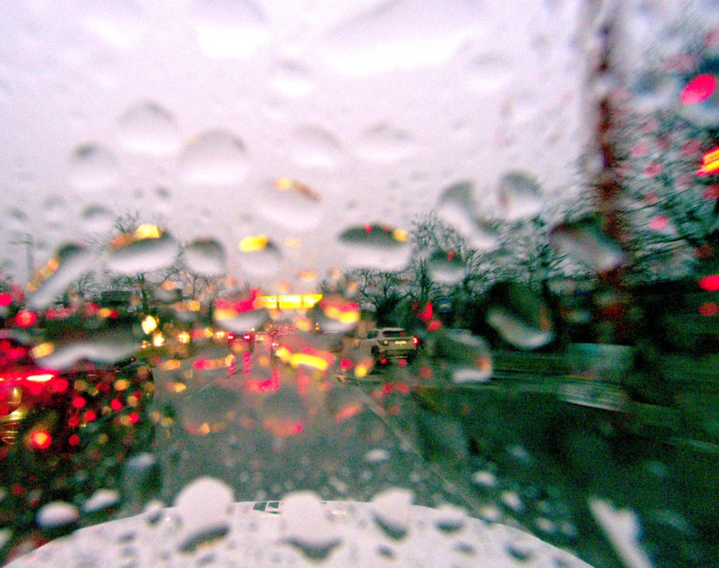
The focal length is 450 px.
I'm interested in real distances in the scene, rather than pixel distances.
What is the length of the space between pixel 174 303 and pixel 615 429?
5675 centimetres

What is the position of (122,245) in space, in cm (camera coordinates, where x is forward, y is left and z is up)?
(3239, 1824, 296)

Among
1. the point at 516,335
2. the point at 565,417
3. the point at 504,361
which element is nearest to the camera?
the point at 565,417

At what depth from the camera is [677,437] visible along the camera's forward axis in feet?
21.1

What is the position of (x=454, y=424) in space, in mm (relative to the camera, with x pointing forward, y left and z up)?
(7259, -1440, -2187)

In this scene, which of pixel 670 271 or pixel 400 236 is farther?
pixel 400 236

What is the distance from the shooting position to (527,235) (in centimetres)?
2827

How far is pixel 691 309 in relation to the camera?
23161 mm

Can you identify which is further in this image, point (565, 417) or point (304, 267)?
point (304, 267)

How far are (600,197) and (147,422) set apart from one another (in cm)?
747

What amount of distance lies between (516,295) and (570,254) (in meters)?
25.0

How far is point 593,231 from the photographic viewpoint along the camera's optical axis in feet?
21.9

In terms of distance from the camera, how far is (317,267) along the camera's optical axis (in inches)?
2869

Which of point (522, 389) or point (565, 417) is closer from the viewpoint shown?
point (565, 417)

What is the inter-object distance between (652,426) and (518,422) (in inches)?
68.4

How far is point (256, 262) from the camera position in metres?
71.2

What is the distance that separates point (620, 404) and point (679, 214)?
2011 cm

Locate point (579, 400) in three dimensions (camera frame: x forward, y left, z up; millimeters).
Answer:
(6533, -2884, -1581)

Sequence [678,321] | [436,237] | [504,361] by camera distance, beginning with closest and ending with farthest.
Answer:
[504,361] < [678,321] < [436,237]

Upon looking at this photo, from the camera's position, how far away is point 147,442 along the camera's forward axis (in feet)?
19.5

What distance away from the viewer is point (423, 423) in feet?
24.8

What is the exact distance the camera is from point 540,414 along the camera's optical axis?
25.9ft

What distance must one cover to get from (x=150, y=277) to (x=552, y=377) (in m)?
33.3
